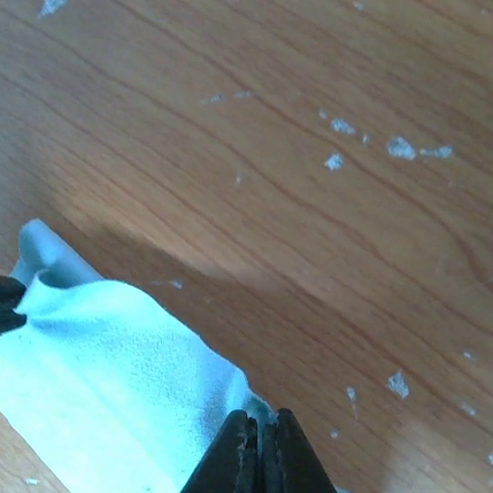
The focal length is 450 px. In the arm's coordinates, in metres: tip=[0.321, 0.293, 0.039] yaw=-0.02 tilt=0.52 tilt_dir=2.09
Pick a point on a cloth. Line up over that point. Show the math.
Cloth: at (107, 379)
Going straight down, the gripper lands at: (293, 388)
Offset right in the image ≈ -0.056 m
Offset up in the image ≈ 0.000 m
Image right, in the arm's axes = (cos(yaw), sin(yaw)) = (cos(-0.02), sin(-0.02)) = (1.000, -0.020)
Image up, in the arm's axes = (-sin(yaw), cos(yaw)) = (0.020, 1.000)
Move = offset right × image right + offset up × image up = -0.056 × (1.000, -0.020) + 0.000 × (0.020, 1.000) = (-0.056, 0.001) m
Goal = tip + move = (0.321, 0.293) + (-0.056, 0.001) = (0.265, 0.294) m
Length of the move = √((-0.056)² + 0.001²) = 0.056 m
Lined up already (within 0.02 m)? 0.056 ≥ 0.02, so no
